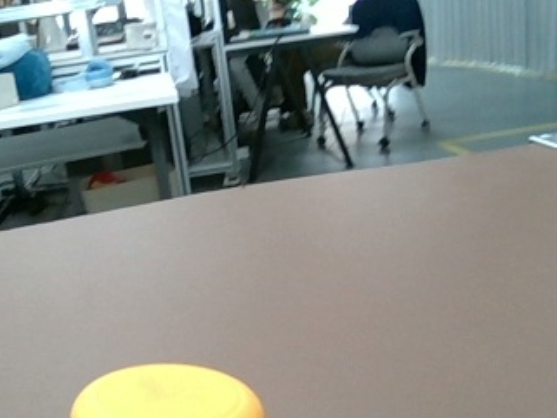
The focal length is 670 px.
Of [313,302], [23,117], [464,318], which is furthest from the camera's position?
[23,117]

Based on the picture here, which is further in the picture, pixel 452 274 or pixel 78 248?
pixel 78 248

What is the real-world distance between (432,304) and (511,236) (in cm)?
11.1

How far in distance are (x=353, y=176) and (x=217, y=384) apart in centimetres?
50.0

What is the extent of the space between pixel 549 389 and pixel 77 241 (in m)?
0.38

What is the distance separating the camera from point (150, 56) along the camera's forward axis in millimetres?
2315

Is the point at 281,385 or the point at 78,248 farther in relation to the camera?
the point at 78,248

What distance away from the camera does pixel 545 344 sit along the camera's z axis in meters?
0.33

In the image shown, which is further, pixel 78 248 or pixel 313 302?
pixel 78 248

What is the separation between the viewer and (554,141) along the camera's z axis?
649 mm

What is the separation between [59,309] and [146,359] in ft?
0.33

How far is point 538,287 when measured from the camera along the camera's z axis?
38.5cm

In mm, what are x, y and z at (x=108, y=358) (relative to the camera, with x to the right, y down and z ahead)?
(-91, 80, 352)

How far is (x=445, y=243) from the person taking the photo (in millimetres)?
458

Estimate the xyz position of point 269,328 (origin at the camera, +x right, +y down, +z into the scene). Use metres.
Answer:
(-0.005, 0.066, 0.369)

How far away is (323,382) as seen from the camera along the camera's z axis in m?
0.31

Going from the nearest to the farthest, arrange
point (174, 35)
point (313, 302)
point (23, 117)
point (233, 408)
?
point (233, 408)
point (313, 302)
point (23, 117)
point (174, 35)

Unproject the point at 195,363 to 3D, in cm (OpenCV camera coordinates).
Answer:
(-4.3, 7.9, 33.8)

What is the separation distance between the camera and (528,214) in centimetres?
49.2

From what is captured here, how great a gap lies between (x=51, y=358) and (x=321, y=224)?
0.23 metres

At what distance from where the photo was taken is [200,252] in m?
0.49

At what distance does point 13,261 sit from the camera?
51.3 cm

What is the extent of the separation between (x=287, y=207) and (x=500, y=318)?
0.797ft
